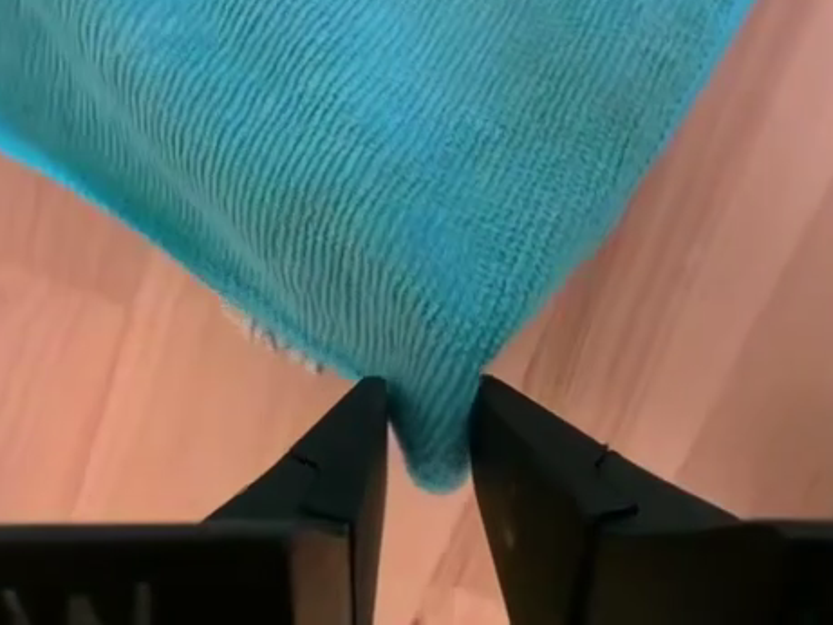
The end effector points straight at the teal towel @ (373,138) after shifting 9 millimetres left and 46 millimetres up.
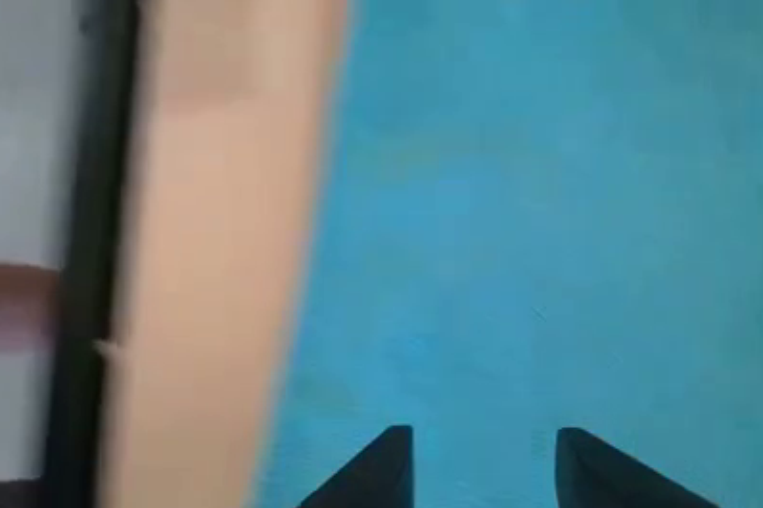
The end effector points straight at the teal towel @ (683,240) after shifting 49 millimetres right and 27 millimetres up.
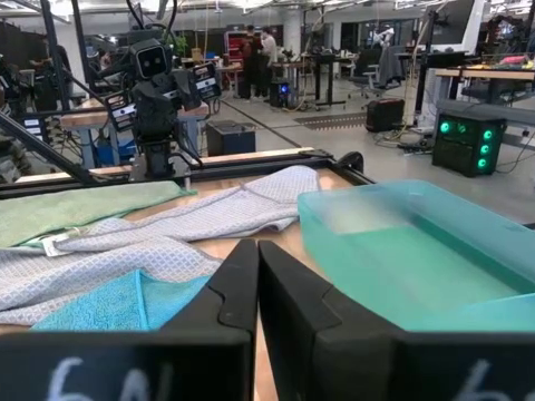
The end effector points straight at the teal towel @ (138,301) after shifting 97 millimetres left and 168 millimetres down.
